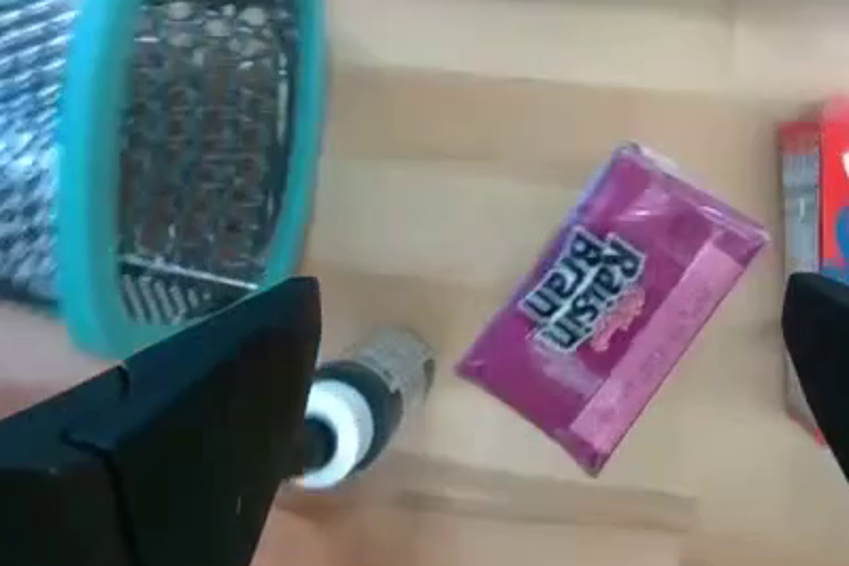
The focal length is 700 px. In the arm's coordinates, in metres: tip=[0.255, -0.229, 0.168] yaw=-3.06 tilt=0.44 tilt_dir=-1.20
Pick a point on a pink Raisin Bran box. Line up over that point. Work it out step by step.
Pink Raisin Bran box: at (616, 309)
Spot straight below the gripper: (580, 286)
Gap right in the image ≈ 0.009 m
Gap up in the image ≈ -0.005 m
Image right, in the arm's axes = (cos(yaw), sin(yaw)) = (cos(-3.06), sin(-3.06)) = (-0.997, -0.082)
Image up, in the arm's axes = (-sin(yaw), cos(yaw)) = (0.082, -0.997)
Move = gap right * image right + gap up * image up = 0.009 * (-0.997, -0.082) + (-0.005) * (0.082, -0.997) = (-0.009, 0.004) m
Target = tip + move = (0.255, -0.229) + (-0.009, 0.004) = (0.246, -0.225) m
Length of the move = sqrt((-0.009)^2 + 0.004^2) = 0.010 m
Lined up already (within 0.02 m)? 0.010 < 0.02, so yes
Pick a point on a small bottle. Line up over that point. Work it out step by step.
Small bottle: at (350, 411)
Spot straight below the gripper: (580, 286)
Gap right in the image ≈ -0.066 m
Gap up in the image ≈ -0.038 m
Image right, in the arm's axes = (cos(yaw), sin(yaw)) = (cos(-3.06), sin(-3.06)) = (-0.997, -0.082)
Image up, in the arm's axes = (-sin(yaw), cos(yaw)) = (0.082, -0.997)
Move = gap right * image right + gap up * image up = -0.066 * (-0.997, -0.082) + (-0.038) * (0.082, -0.997) = (0.063, 0.043) m
Target = tip + move = (0.255, -0.229) + (0.063, 0.043) = (0.318, -0.186) m
Length of the move = sqrt(0.063^2 + 0.043^2) = 0.076 m
Lined up already (within 0.02 m)? 0.076 >= 0.02, so no
